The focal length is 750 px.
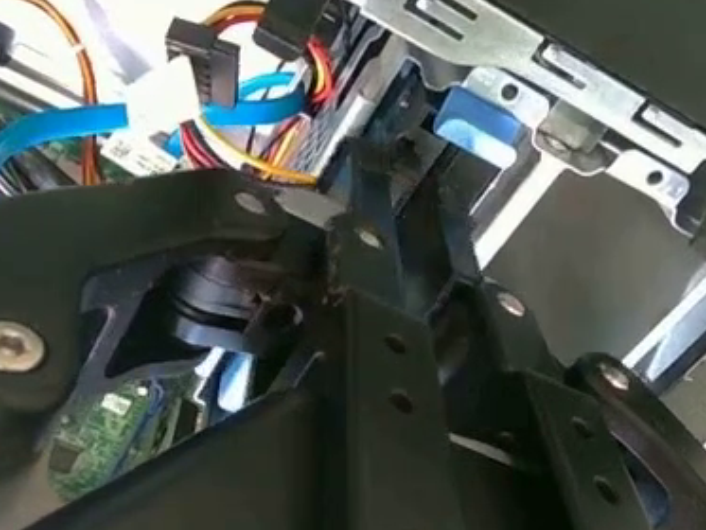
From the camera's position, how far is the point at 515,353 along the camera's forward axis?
112mm

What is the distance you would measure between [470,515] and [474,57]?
0.257 ft

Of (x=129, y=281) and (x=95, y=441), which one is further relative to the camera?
(x=95, y=441)

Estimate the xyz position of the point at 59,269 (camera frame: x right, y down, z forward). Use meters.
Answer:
(-0.031, 0.000, 0.080)

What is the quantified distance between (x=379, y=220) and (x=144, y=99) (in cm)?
6.7

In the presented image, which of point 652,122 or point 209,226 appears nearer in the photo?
point 209,226

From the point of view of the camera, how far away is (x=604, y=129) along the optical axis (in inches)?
6.05

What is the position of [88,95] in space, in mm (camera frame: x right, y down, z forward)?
(-98, -63, 274)

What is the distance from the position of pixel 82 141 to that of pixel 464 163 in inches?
6.72

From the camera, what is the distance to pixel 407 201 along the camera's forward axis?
0.158 m

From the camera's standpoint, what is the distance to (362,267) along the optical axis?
0.108 metres

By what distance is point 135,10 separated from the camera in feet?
0.945

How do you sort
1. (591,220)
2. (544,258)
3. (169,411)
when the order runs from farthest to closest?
(169,411)
(544,258)
(591,220)

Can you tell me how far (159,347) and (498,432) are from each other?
4.8 centimetres

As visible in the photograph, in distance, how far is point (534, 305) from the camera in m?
0.255

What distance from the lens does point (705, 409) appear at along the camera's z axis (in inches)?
6.48

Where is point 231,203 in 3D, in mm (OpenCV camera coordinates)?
(-17, -9, 107)

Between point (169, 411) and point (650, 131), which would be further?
point (169, 411)

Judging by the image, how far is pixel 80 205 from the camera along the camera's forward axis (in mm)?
90

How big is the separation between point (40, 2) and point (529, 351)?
23.4cm

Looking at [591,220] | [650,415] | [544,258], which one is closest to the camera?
[650,415]

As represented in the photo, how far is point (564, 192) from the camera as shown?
0.270 metres

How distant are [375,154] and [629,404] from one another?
0.067m
